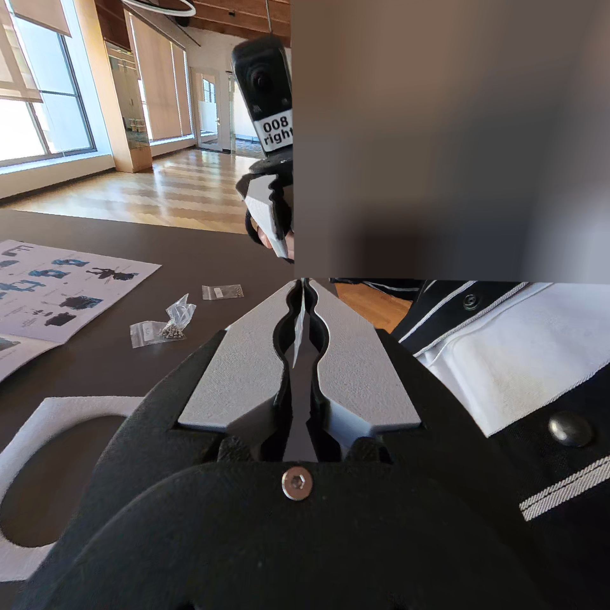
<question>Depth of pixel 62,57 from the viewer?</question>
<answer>About 414.1cm.</answer>
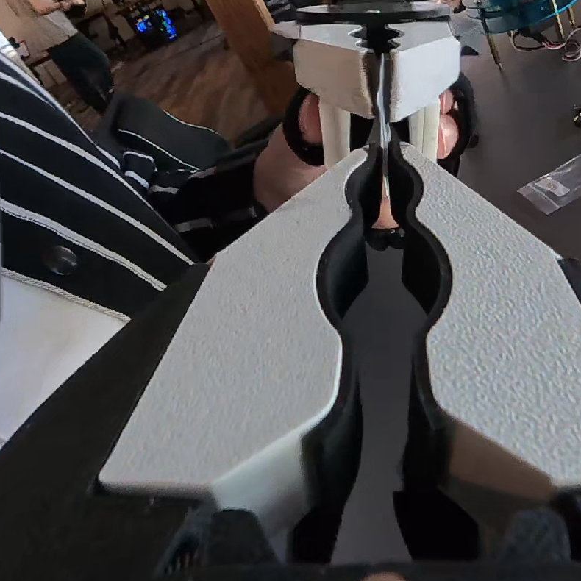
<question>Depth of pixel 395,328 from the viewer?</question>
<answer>About 38.3cm.</answer>
